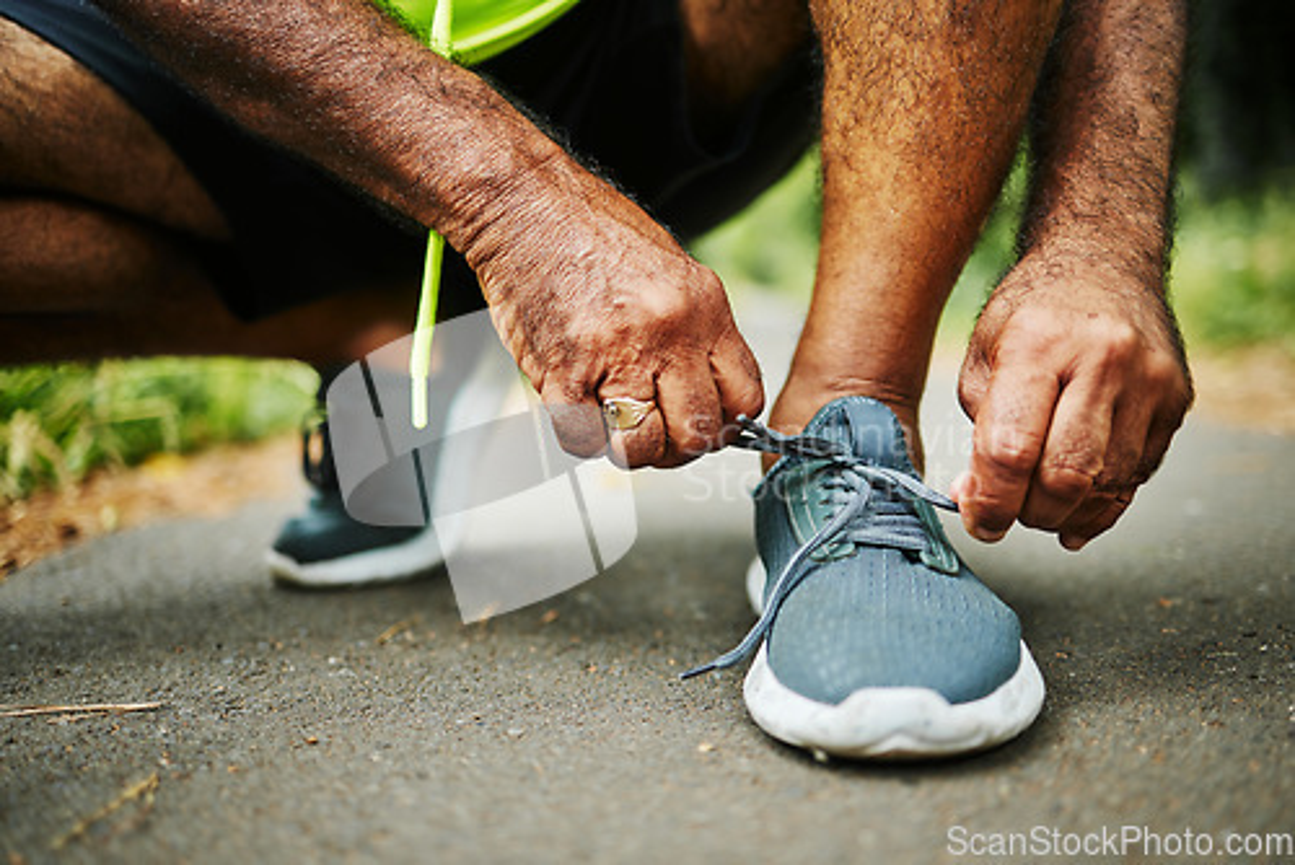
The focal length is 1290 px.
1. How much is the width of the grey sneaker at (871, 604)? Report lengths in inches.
4.6
